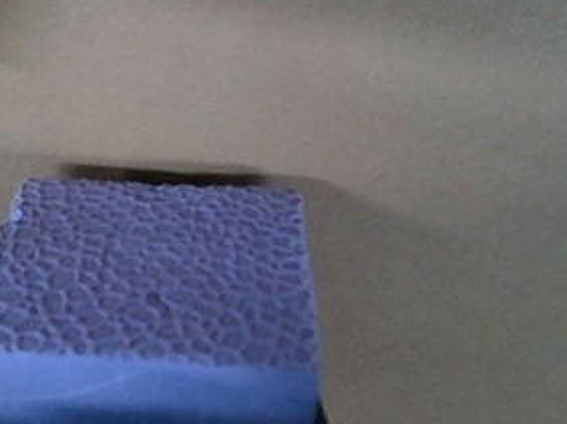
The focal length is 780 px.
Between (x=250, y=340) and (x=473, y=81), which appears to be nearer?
(x=250, y=340)

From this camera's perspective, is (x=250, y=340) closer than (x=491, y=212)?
Yes

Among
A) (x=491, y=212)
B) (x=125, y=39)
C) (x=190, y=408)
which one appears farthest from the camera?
(x=491, y=212)

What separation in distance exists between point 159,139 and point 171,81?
1.4 cm

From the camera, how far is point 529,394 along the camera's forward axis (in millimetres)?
209

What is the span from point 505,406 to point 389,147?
7.9 cm

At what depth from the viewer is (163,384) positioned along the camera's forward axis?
4.62 inches

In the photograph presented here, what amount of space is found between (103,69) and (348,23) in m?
0.05

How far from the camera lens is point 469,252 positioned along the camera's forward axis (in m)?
0.19

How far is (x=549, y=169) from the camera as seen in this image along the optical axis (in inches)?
7.11

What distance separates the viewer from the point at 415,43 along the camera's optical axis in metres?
0.17

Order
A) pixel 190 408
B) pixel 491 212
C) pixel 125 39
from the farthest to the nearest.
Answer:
pixel 491 212 > pixel 125 39 > pixel 190 408

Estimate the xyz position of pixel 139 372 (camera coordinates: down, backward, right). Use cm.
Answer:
(2.4, -11.6, -2.2)

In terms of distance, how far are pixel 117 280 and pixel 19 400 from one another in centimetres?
2.5

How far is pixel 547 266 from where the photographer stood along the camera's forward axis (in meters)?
0.19

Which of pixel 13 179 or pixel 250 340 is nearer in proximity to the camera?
pixel 250 340

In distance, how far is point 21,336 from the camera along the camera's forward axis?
11.7cm

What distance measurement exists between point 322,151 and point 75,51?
2.33 inches

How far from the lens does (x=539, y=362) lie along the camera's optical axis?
0.20 metres

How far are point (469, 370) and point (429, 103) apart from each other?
72 mm

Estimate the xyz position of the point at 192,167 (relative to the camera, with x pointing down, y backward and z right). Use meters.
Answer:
(-0.010, -0.178, -0.021)

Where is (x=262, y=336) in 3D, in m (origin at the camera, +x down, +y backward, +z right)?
(0.019, -0.123, -0.004)

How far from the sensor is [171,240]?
0.469ft
